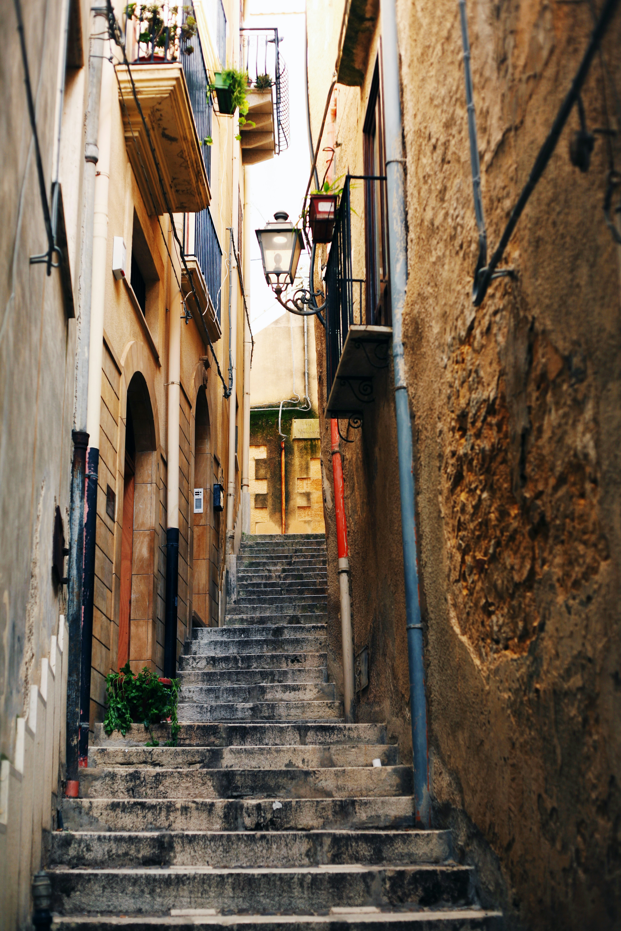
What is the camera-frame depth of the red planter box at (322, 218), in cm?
703.1
